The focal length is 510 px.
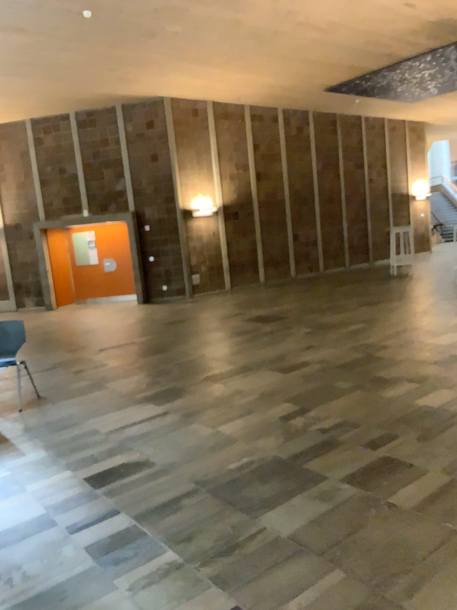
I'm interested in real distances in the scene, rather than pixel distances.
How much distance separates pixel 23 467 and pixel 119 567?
4.92 ft

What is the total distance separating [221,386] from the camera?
4922mm

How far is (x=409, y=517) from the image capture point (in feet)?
8.28

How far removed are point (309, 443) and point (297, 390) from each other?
3.69 ft

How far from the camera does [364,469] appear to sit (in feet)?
9.97

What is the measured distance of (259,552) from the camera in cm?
236

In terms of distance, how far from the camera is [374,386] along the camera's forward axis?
451 cm

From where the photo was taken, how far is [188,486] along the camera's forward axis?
304cm

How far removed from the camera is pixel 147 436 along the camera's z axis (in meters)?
3.87

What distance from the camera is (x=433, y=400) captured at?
4.02m

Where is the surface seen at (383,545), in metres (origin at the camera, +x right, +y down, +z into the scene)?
(0.70, 1.10, 2.33)

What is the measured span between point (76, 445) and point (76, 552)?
1394mm

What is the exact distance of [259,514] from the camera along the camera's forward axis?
2.67m

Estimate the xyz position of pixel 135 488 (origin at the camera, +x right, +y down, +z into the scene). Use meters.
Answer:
(-0.56, 1.11, 3.07)

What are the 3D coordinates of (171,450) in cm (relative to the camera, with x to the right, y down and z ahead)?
(-41, 103, 357)

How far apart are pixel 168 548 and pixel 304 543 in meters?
0.65
